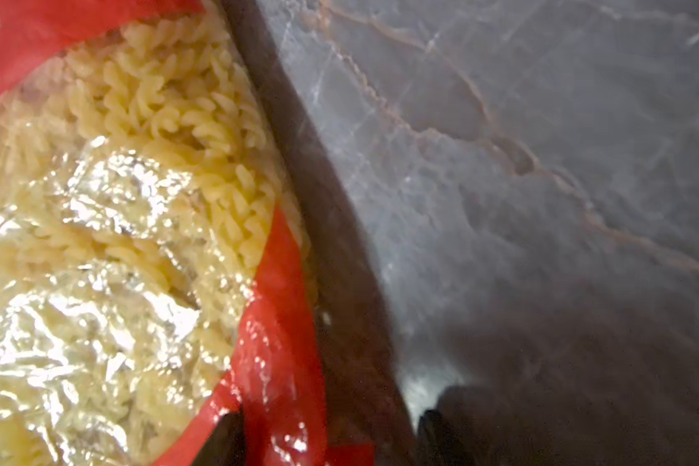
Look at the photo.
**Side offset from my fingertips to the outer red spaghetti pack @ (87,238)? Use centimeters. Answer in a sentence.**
Lining my fingers up with the outer red spaghetti pack @ (87,238) takes a sideways move of 6.0 centimeters left.

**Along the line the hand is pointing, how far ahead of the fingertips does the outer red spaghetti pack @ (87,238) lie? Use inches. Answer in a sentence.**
The approach depth from the fingertips to the outer red spaghetti pack @ (87,238) is about 1.3 inches.

